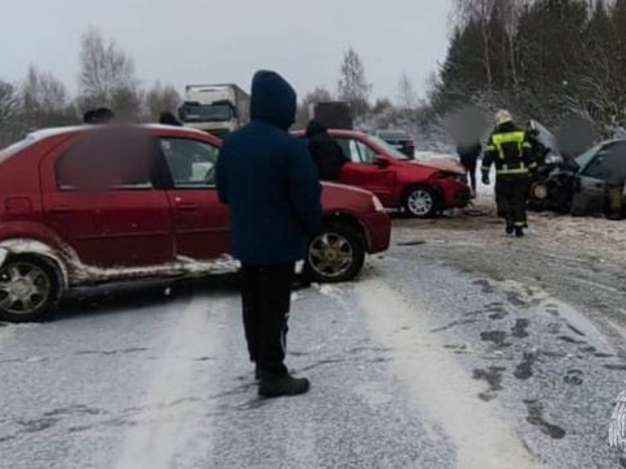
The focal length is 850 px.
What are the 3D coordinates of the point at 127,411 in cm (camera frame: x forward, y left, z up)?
(473, 103, -98)

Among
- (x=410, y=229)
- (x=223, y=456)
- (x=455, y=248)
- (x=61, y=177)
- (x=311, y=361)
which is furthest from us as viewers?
(x=410, y=229)

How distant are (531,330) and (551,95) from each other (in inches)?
1151

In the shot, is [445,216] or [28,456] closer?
[28,456]

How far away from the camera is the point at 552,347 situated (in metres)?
5.69

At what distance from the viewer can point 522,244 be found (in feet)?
37.5

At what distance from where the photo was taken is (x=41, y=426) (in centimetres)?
452

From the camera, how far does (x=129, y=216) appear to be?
741cm

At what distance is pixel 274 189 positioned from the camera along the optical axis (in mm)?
4730

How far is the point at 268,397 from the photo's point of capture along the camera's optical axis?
16.0 ft

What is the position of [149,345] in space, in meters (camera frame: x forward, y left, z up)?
(6.20, 1.19, -0.81)

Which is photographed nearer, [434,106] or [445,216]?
[445,216]

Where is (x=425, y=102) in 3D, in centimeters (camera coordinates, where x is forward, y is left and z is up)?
(5888, -780, 915)

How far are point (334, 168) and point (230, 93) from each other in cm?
2617

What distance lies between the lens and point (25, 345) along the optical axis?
20.9ft

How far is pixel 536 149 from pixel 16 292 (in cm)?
794

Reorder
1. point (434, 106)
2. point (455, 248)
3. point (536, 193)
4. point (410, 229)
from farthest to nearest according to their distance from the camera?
point (434, 106) → point (536, 193) → point (410, 229) → point (455, 248)

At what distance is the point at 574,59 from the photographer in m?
31.7

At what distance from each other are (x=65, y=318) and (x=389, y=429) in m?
3.97

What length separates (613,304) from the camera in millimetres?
7188

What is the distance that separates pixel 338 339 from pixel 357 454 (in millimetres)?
2109

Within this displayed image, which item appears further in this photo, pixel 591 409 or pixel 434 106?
pixel 434 106

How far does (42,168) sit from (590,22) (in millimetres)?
27974
